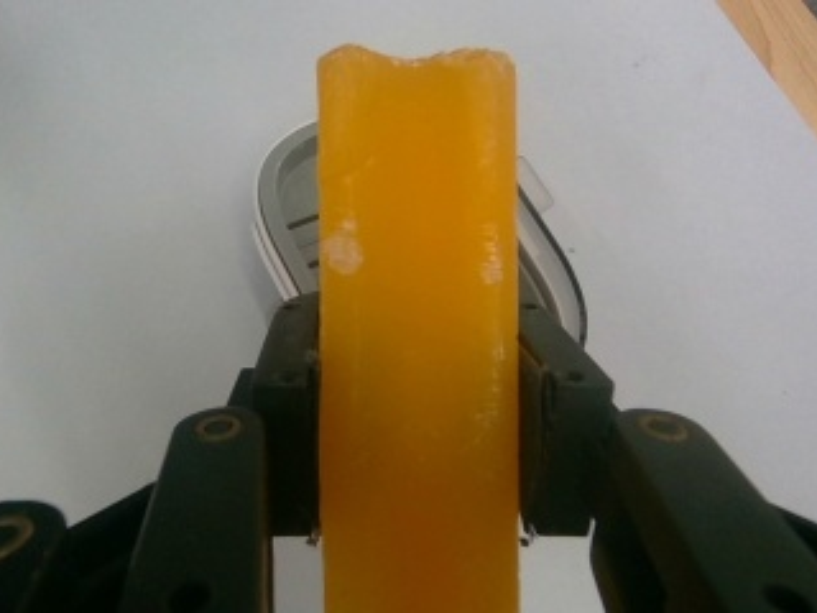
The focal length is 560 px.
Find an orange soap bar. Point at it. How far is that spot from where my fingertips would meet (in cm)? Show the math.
Where the fingertips would meet: pixel (403, 338), depth: about 11.2 cm
Orange soap bar: pixel (417, 256), depth: about 8.0 cm
Forward = object depth - fingertip depth = 8.0 - 11.2 = -3.2 cm
Right of the fingertips: about 0.0 cm
Down from the fingertips: about -1.4 cm
Total distance = sqrt(forward^2 + right^2 + down^2) = sqrt((-3.2)^2 + 0.0^2 + (-1.4)^2) = 3.5 cm
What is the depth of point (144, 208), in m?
0.245
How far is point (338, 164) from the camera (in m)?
0.081
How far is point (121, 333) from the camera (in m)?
0.233
